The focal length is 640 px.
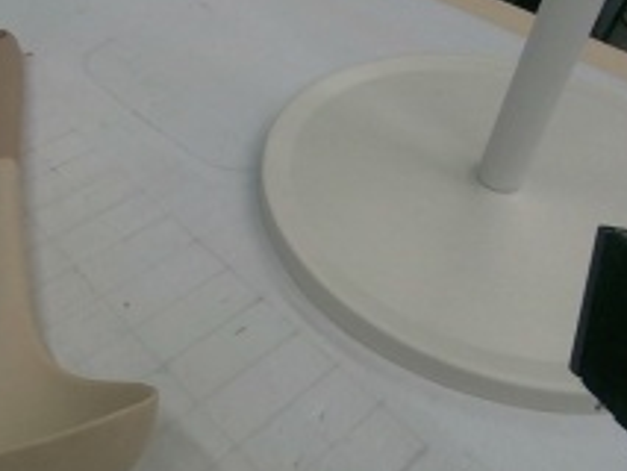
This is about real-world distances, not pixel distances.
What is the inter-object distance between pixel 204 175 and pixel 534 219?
0.139m

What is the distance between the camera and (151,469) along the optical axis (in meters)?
0.193

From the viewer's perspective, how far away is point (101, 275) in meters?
0.243

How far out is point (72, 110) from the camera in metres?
0.316

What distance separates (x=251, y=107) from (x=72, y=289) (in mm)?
143

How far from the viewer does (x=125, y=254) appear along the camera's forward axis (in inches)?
9.93

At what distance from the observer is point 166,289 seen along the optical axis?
0.794 ft

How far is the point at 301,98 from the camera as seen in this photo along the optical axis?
32.1 cm

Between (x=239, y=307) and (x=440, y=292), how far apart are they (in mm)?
72

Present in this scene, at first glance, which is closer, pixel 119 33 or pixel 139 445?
pixel 139 445

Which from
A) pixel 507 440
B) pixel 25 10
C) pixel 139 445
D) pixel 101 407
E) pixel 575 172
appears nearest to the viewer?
pixel 139 445

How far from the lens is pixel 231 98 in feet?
1.102

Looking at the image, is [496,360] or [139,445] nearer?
[139,445]

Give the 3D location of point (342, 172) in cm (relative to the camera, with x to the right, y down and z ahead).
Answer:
(1.1, -2.8, 28.4)

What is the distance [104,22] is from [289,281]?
23.5 centimetres

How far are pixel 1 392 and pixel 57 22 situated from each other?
265 mm

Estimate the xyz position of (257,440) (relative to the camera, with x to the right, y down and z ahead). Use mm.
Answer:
(-18, 65, 205)

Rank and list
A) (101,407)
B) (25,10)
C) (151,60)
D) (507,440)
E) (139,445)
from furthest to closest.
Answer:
(25,10)
(151,60)
(507,440)
(101,407)
(139,445)

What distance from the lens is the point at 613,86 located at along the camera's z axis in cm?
37.8

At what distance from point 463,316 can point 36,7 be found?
328mm

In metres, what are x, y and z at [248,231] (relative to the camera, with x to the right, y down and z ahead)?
(-0.028, -0.002, 0.269)

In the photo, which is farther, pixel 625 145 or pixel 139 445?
pixel 625 145

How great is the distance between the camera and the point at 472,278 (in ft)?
0.806
